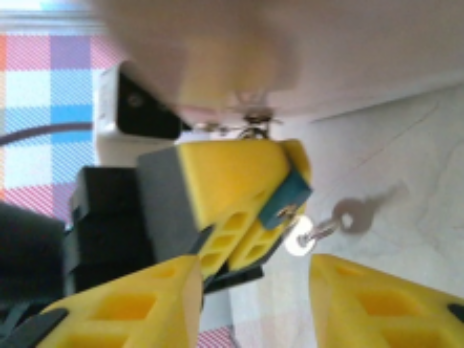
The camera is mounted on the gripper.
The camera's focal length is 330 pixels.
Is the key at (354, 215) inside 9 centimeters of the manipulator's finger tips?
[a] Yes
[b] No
b
